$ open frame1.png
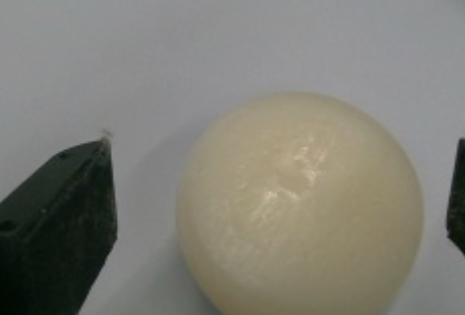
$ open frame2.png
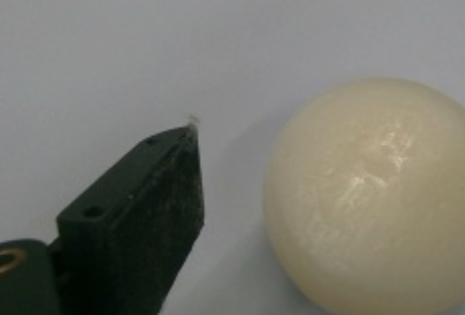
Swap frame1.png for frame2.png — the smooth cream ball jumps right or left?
right

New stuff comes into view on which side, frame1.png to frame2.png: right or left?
left

